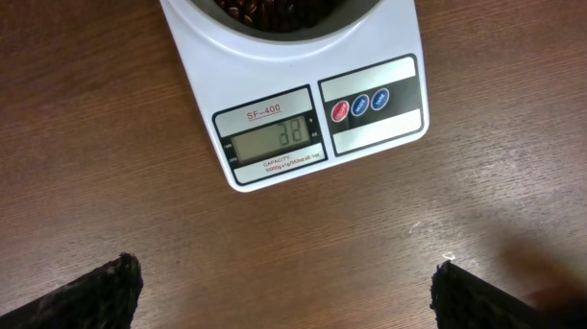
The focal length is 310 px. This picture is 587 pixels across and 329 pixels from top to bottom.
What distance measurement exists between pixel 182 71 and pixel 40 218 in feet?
0.513

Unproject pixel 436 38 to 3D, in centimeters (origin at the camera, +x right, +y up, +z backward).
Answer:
(10.5, 9.3, -23.0)

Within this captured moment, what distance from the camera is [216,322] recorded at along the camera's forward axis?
270 mm

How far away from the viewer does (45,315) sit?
0.201ft

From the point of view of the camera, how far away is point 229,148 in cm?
21.5

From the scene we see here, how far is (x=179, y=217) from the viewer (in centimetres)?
24.4

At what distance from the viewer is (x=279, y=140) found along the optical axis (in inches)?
8.57

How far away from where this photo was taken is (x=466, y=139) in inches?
9.85

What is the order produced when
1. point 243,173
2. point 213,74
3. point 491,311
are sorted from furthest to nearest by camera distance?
1. point 243,173
2. point 213,74
3. point 491,311

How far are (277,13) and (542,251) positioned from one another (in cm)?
30.9

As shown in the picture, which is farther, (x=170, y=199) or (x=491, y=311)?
(x=170, y=199)

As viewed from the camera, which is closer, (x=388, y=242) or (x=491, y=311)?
(x=491, y=311)

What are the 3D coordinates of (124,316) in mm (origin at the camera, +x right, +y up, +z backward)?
(-49, -44, -90)

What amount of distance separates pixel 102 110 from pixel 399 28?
0.694 feet

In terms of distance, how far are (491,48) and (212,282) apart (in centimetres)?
28.8

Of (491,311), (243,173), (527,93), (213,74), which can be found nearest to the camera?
(491,311)

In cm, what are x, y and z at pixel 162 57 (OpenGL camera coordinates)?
(-9.1, 7.5, -21.6)

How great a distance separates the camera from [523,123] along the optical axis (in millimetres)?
251

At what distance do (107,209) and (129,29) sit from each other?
0.133m

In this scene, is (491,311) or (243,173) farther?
(243,173)

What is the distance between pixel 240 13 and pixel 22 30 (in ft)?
0.506

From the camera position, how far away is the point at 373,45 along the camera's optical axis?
0.670ft

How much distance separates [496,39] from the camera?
0.234 m
